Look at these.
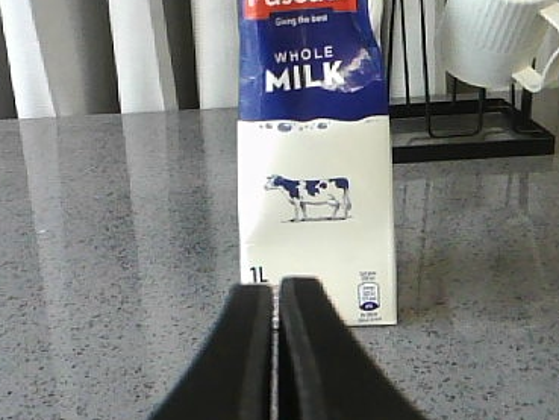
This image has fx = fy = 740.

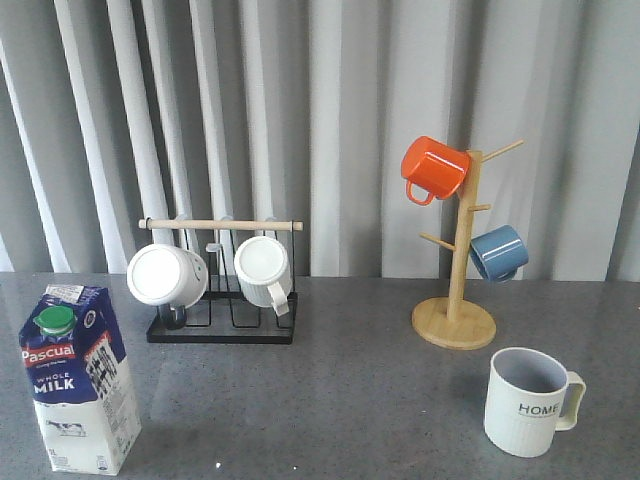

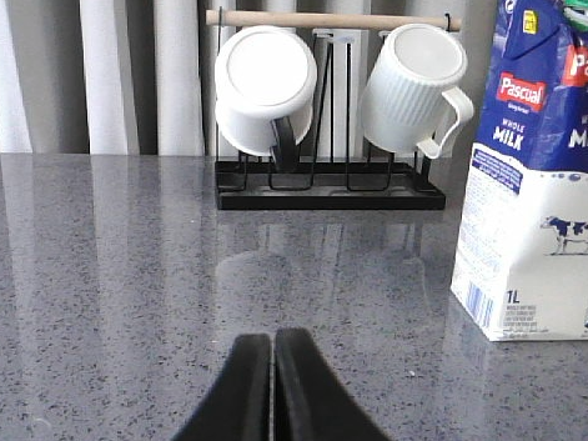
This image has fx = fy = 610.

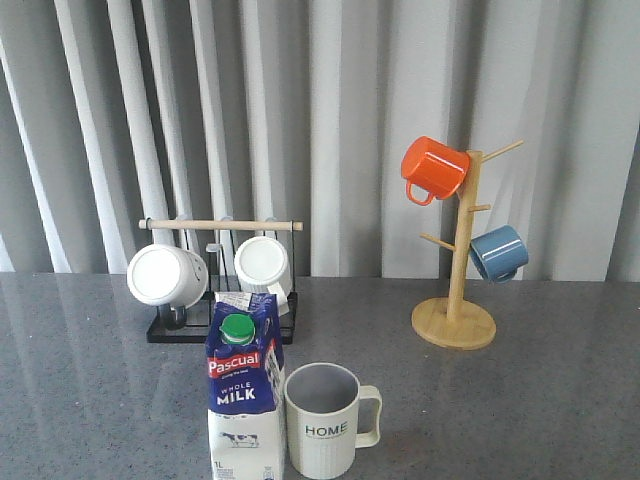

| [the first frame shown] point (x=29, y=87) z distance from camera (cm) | 76.3 |
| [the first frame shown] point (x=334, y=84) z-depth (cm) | 31.8 |
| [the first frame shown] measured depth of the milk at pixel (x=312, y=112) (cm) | 31.9 |
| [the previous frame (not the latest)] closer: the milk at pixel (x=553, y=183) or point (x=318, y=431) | point (x=318, y=431) |
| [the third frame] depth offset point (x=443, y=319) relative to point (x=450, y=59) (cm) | -14.2 |
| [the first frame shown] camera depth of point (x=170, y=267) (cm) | 44.0 |
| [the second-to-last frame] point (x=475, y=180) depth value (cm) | 39.2 |
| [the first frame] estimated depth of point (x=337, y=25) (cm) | 31.4 |
